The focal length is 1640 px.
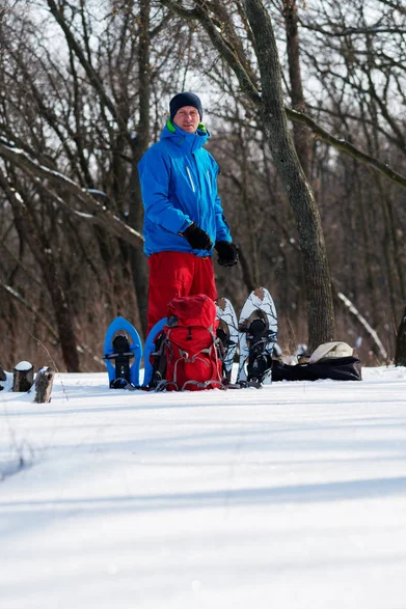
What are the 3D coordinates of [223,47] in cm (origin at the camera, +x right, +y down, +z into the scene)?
(19, -233, 1489)

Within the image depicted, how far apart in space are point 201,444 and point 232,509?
4.93 ft

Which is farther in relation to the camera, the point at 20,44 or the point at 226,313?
the point at 20,44

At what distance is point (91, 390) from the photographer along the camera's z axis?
1072cm

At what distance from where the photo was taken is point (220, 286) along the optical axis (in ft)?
160

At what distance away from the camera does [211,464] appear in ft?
16.6

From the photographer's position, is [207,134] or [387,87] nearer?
[207,134]

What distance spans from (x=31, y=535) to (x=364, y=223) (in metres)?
50.4

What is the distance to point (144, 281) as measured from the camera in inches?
1107

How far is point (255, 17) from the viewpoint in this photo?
556 inches

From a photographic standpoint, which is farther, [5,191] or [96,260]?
[96,260]

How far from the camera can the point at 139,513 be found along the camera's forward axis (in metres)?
4.09

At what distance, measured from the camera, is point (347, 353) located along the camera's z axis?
12086 millimetres

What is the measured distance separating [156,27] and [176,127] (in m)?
14.5

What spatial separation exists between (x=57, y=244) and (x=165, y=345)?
36131mm

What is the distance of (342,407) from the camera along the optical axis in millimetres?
7875

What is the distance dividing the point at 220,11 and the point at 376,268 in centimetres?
5327

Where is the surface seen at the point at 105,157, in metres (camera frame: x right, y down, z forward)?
(-2.23, -3.37, 37.56)

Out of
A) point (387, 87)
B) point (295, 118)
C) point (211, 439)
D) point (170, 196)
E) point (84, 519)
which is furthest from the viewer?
point (387, 87)

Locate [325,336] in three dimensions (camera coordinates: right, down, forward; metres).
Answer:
(1.12, 0.29, 15.03)

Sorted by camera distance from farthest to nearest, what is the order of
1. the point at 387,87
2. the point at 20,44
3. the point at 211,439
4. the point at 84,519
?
the point at 387,87
the point at 20,44
the point at 211,439
the point at 84,519

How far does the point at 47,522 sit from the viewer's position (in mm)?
3976

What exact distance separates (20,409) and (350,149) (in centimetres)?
1127
